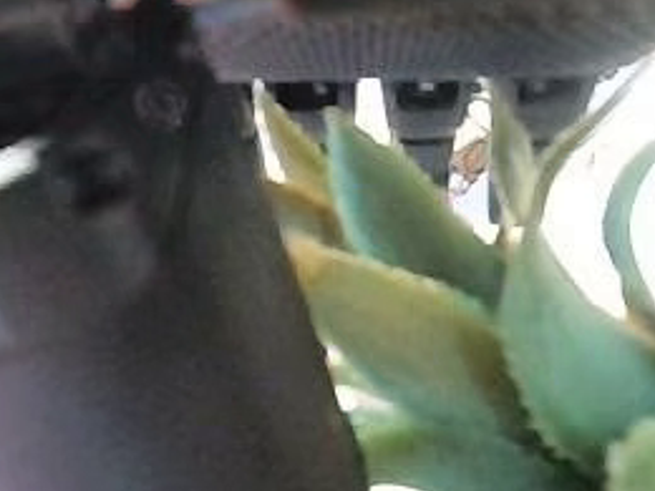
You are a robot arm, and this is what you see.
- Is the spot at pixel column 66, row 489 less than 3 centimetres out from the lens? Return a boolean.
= false
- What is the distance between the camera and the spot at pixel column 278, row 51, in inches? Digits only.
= 2.8
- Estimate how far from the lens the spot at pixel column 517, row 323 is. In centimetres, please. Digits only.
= 11.5
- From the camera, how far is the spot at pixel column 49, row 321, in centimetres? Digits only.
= 5.6
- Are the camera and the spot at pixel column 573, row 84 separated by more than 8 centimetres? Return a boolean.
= true
